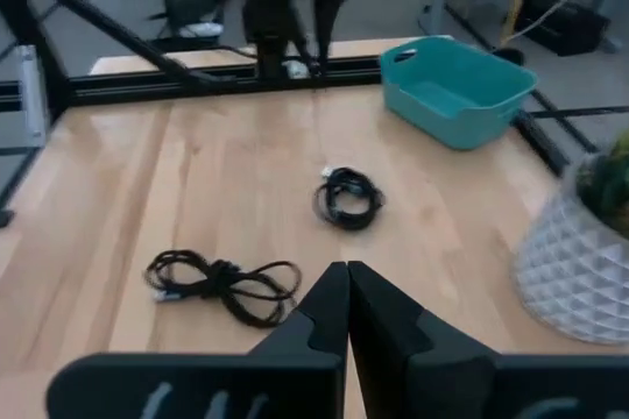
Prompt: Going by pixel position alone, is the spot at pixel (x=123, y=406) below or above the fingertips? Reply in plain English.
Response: The spot at pixel (x=123, y=406) appears below the fingertips in the picture.

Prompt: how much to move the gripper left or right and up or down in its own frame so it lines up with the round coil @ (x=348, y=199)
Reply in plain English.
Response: The alignment correction needed for the round coil @ (x=348, y=199) in the gripper's frame is 3.8 centimeters right and 9.3 centimeters down.

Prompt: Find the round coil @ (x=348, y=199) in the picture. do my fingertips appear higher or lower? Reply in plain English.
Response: The fingertips are lower in the picture.

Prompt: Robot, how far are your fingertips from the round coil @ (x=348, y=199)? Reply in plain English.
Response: Measured from the fingertips, the round coil @ (x=348, y=199) is 35.7 centimeters away.

